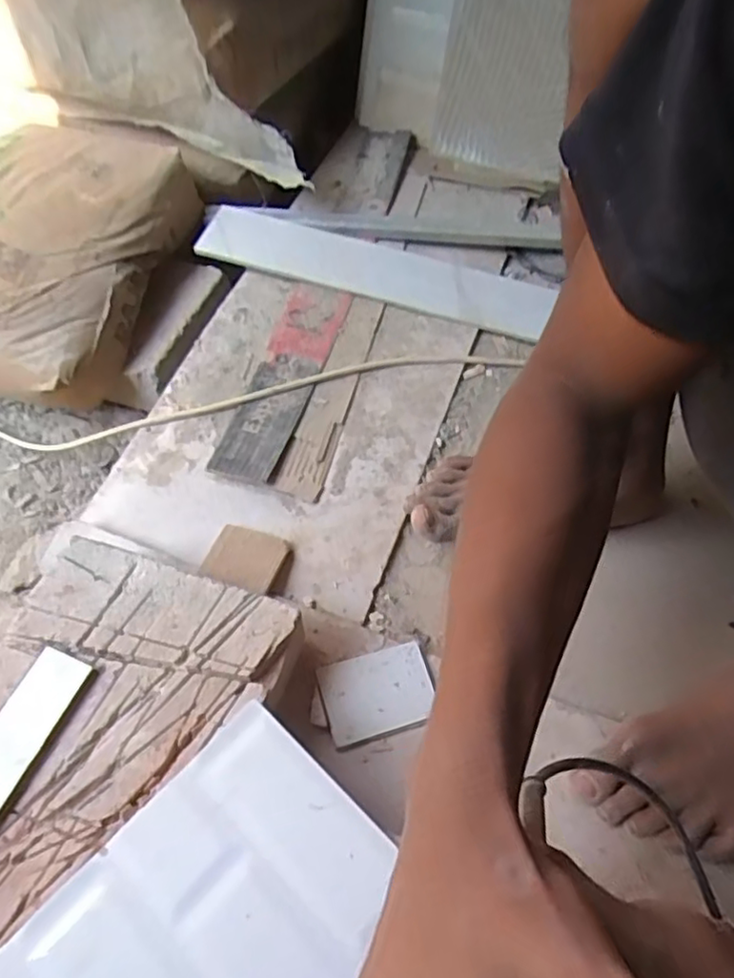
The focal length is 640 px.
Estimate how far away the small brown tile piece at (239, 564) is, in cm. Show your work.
Endpoints: (210, 548), (282, 572)
True size ≈ 6.8 cm
Size in pixels = √((282 − 210)² + (572 − 548)²) = 76 px
Depth = focal length × true size ÷ size in pixels = 640 × 6.8 ÷ 76 = 57.3 cm
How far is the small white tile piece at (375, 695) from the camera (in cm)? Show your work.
Endpoints: (322, 709), (431, 678)
True size ≈ 9.1 cm
Size in pixels = √((431 − 322)² + (709 − 678)²) = 113 px
Depth = focal length × true size ÷ size in pixels = 640 × 9.1 ÷ 113 = 51.5 cm
